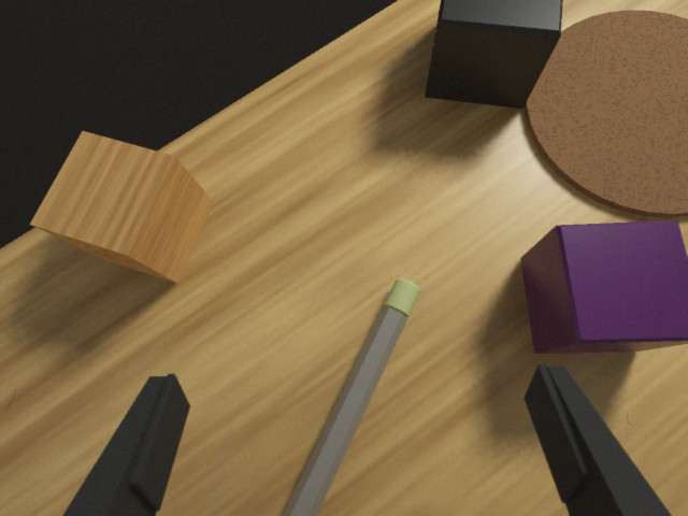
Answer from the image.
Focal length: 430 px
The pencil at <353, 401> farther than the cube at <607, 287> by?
21 mm
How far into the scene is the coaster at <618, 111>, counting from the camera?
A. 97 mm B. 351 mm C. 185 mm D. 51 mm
C
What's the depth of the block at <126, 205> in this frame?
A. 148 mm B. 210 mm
A
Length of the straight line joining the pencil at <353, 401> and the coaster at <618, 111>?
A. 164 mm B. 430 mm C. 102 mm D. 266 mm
A
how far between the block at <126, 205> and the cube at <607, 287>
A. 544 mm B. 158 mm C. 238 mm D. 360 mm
B
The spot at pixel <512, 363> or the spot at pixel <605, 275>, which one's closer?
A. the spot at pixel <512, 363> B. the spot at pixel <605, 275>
B
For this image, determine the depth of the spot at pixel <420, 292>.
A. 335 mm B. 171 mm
B
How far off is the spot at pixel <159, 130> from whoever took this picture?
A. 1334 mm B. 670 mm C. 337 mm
B
